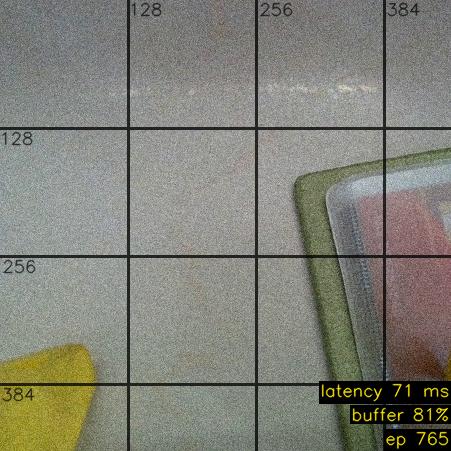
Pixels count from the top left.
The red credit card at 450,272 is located 0.055 metres from the end effector's fingertips.
